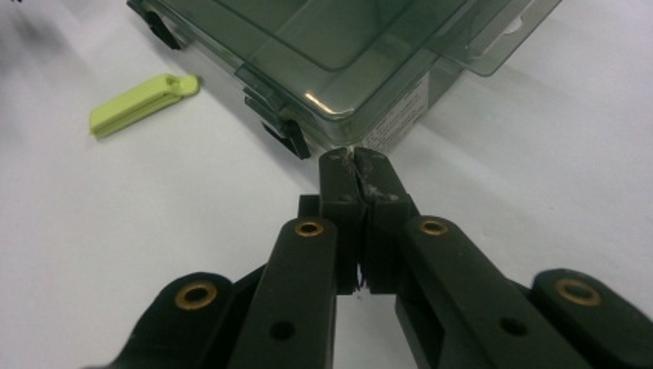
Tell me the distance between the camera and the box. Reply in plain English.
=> It's roughly 10.6 cm from the lens.
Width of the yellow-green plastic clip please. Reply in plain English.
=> About 1.5 cm, judging by the image.
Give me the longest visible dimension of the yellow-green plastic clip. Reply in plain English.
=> My estimate is 6.2 cm.
